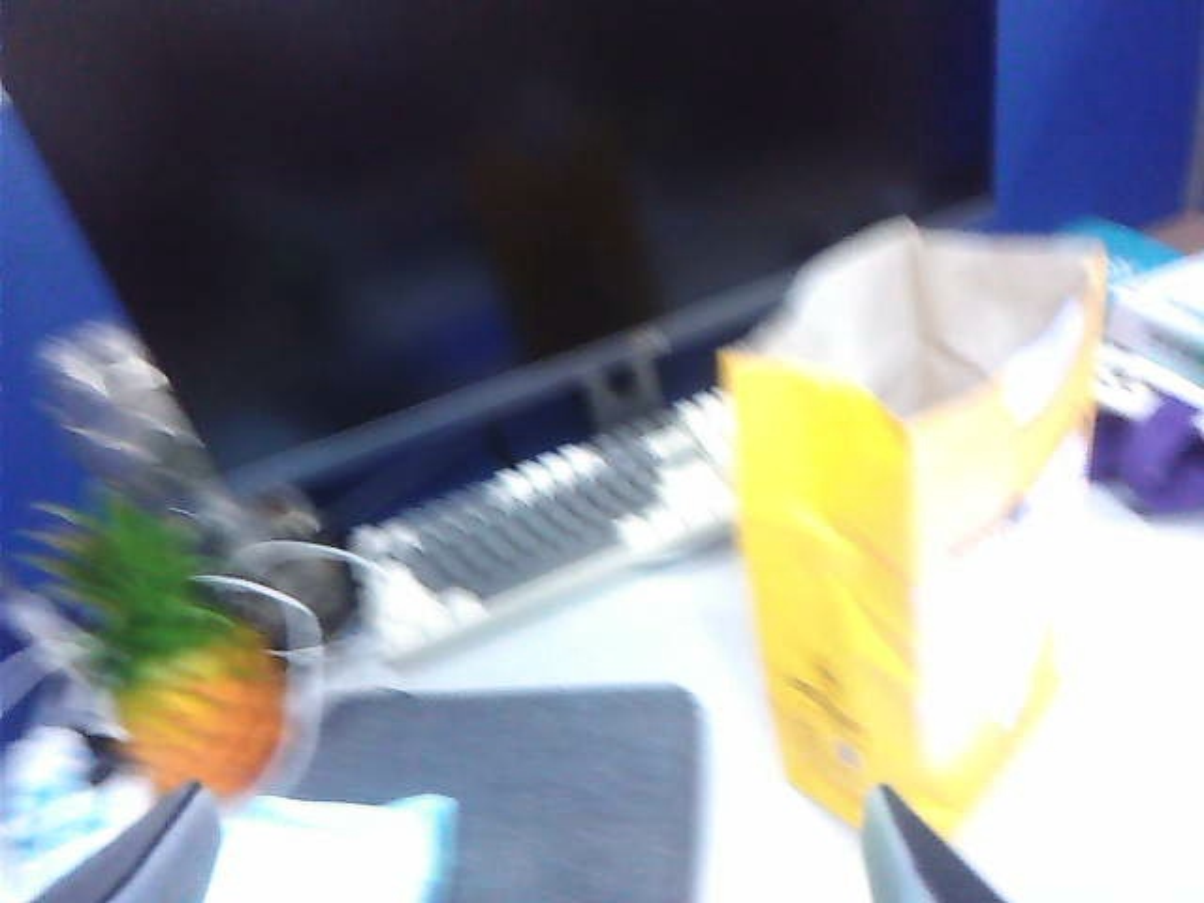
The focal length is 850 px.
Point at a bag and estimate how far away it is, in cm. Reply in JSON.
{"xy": [913, 394], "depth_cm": 45.2}
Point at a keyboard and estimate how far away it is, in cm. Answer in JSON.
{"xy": [503, 546], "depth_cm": 67.5}
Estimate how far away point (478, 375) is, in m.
0.594
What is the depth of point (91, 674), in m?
0.523
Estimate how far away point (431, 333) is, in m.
0.569
